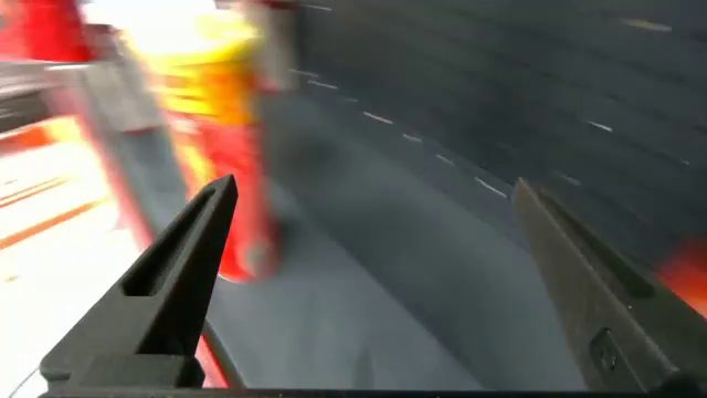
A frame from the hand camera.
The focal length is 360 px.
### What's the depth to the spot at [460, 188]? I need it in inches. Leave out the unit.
16.5

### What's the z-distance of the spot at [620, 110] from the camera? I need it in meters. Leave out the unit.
0.277

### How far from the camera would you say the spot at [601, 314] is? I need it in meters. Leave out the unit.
0.078

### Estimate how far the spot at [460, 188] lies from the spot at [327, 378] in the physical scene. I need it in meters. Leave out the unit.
0.252

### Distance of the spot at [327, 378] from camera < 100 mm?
no

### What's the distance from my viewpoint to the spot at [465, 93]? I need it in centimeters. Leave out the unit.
36.8

